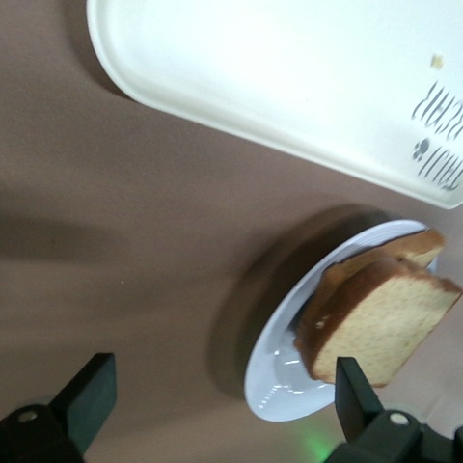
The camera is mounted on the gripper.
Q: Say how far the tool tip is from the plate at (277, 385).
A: From the fingertips, the distance to the plate at (277, 385) comes to 187 millimeters.
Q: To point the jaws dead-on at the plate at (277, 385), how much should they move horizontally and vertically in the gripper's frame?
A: Aligning the claw with the plate at (277, 385) in gripper coordinates takes 35 millimeters to the right and 86 millimeters down.
